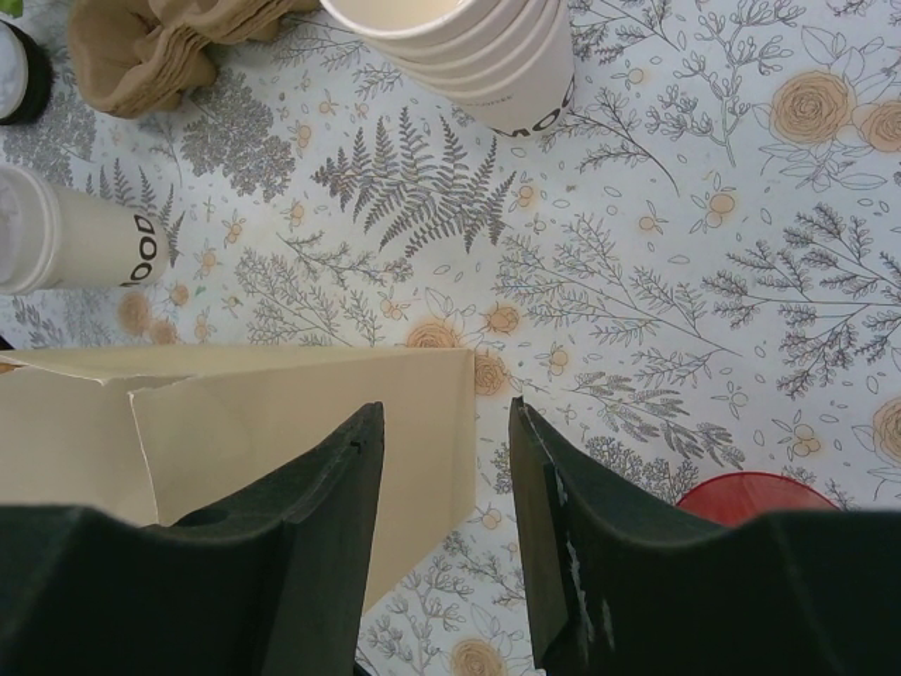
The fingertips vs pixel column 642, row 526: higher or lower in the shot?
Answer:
higher
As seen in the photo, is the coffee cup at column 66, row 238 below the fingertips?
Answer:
no
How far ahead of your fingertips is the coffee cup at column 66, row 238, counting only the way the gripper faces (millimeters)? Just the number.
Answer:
217
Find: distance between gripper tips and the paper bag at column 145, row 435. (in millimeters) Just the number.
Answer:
72
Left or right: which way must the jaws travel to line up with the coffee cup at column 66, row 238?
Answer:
left
